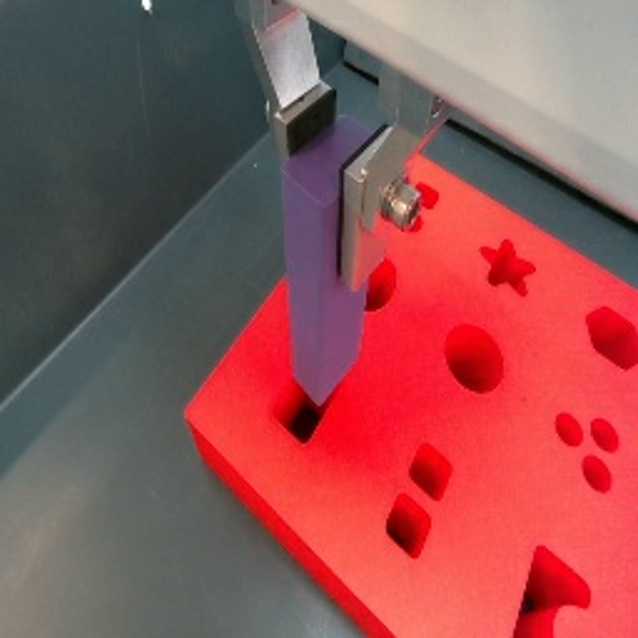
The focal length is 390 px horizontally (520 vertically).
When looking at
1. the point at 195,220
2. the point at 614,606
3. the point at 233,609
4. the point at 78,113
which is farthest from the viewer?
the point at 195,220

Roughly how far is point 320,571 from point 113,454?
140mm

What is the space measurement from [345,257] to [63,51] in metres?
0.215

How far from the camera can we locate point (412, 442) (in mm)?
205

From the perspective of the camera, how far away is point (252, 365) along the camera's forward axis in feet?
0.721

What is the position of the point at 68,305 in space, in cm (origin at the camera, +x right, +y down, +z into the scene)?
(-17.1, -0.7, 27.1)

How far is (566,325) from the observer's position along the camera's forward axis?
0.798 ft

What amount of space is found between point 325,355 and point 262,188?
211 mm

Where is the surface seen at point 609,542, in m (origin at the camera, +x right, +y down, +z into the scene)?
(0.145, 0.082, 0.188)

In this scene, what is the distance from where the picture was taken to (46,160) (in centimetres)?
23.8

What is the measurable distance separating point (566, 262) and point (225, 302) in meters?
0.245

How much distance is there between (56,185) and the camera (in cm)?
24.6

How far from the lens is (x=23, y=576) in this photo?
0.691 ft

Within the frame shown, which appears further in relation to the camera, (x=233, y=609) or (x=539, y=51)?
(x=233, y=609)

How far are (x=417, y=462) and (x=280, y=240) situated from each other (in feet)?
0.584

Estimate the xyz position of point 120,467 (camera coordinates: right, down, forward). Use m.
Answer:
(-0.118, 0.069, 0.239)

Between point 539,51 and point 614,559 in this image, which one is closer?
point 539,51

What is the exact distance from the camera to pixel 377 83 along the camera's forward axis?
43.9 cm

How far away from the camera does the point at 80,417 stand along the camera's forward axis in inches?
9.89

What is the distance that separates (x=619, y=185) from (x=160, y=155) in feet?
0.993

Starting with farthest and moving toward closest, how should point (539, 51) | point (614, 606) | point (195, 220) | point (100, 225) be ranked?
point (195, 220) > point (100, 225) > point (614, 606) > point (539, 51)

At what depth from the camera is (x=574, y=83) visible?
5.9 centimetres

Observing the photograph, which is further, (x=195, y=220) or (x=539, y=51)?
(x=195, y=220)
